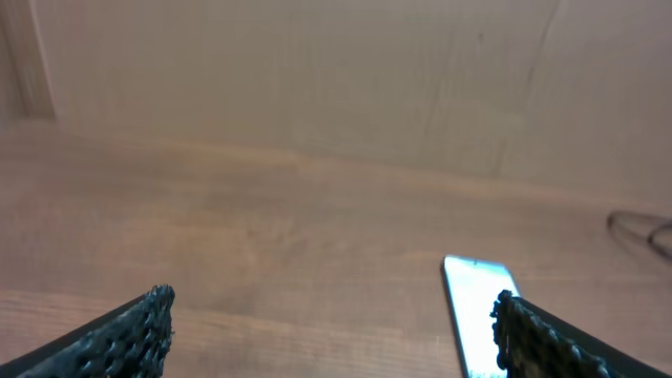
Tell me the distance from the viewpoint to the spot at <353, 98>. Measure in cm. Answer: 57.7 cm from the camera.
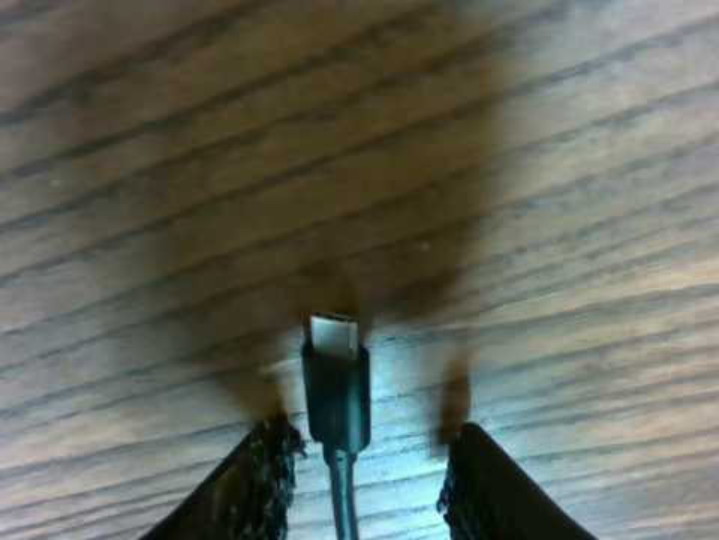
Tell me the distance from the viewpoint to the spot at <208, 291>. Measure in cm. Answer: 8.4 cm from the camera.
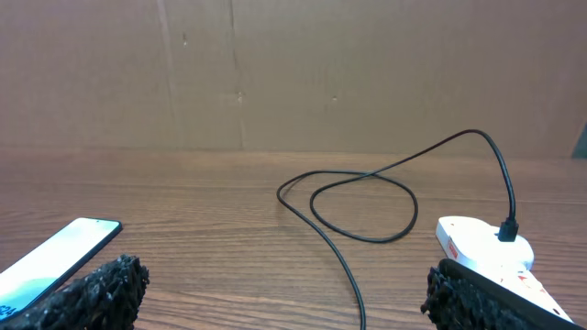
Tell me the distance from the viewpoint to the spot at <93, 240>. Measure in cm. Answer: 37.7 cm from the camera.
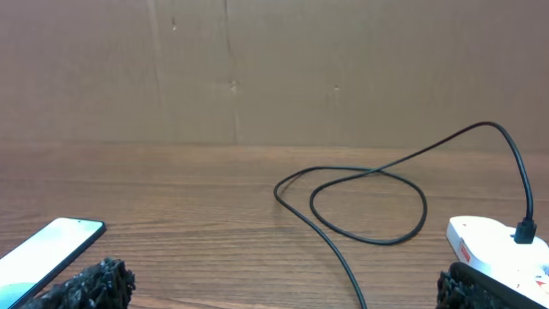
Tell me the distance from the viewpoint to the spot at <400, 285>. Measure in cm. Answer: 31.5 cm from the camera.
